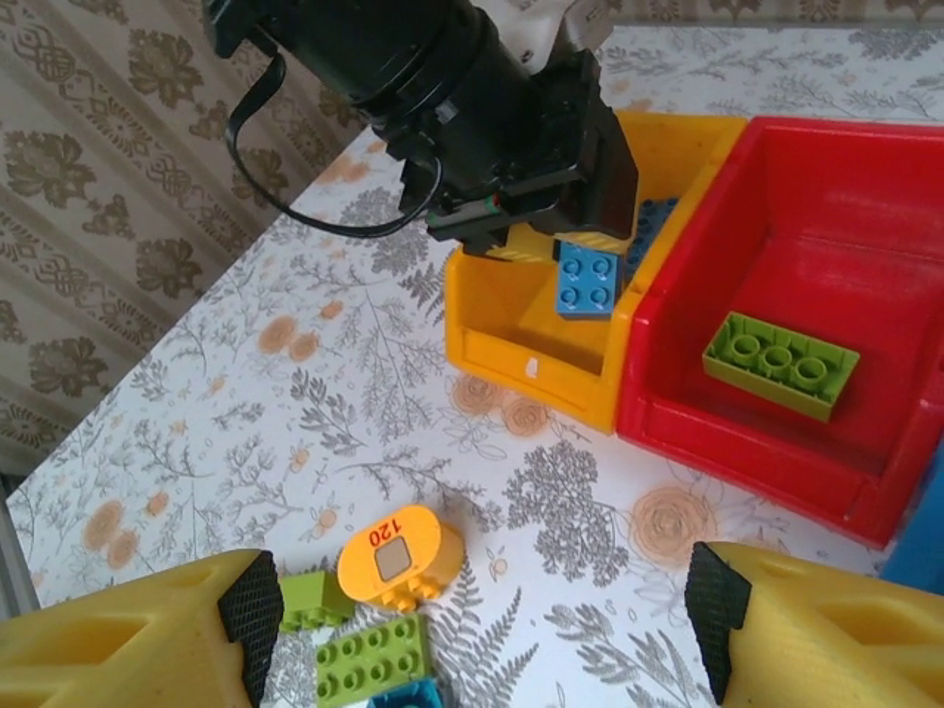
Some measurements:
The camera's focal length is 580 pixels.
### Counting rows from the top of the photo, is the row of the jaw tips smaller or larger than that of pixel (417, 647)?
Smaller.

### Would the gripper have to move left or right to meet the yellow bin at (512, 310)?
right

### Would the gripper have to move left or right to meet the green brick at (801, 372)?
right

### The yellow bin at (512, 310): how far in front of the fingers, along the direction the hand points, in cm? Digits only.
28.7

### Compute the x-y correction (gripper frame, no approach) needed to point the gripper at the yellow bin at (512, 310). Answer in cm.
right: 2.5, down: 6.3

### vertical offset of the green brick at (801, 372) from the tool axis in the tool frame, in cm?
down: 5.5

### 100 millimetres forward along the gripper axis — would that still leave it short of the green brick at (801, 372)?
Yes.

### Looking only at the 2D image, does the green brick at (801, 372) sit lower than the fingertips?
No.

